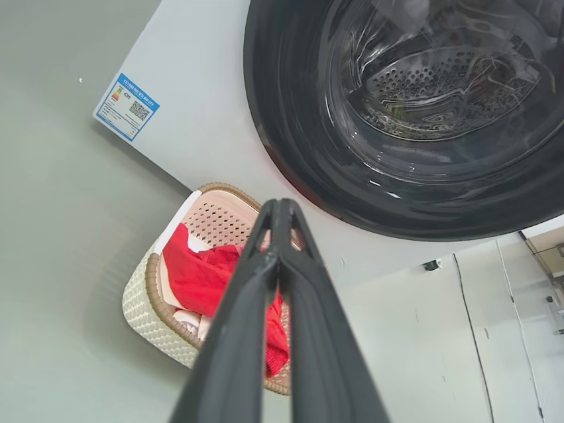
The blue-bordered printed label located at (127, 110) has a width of 7 centimeters.
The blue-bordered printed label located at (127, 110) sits 51 centimeters from the camera.
